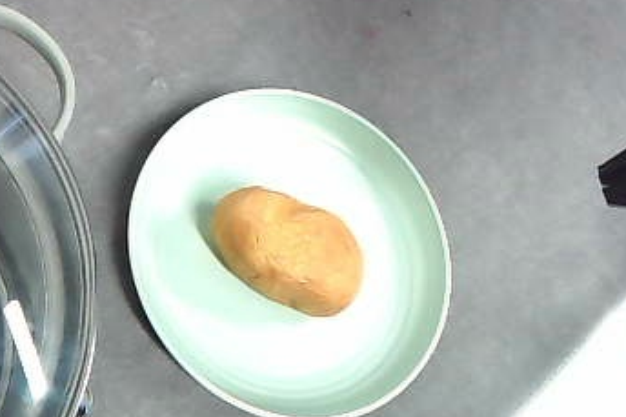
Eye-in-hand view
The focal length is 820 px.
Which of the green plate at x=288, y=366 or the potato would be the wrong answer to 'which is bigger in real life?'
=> the potato
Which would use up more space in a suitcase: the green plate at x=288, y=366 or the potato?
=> the green plate
